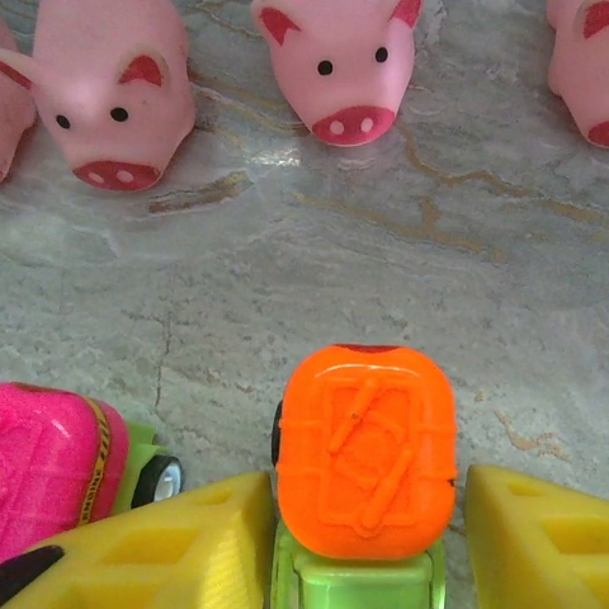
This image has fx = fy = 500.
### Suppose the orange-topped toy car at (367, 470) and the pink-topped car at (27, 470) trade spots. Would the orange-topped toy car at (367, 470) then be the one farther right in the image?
no

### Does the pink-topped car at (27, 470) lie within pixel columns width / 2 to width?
no

